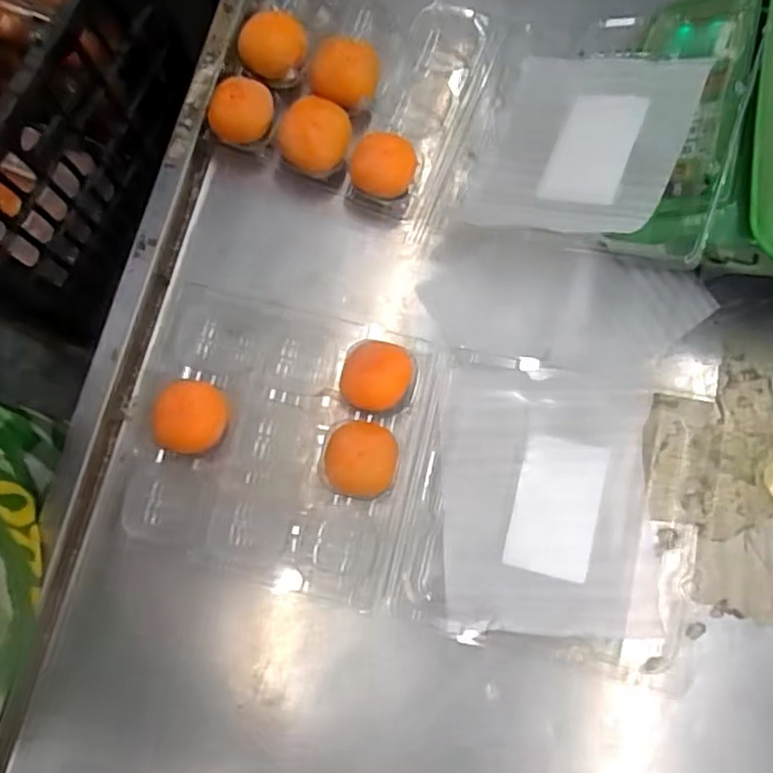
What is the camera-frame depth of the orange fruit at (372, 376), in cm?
50.3
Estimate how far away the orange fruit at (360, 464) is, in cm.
49.6
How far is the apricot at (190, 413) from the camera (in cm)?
49.4
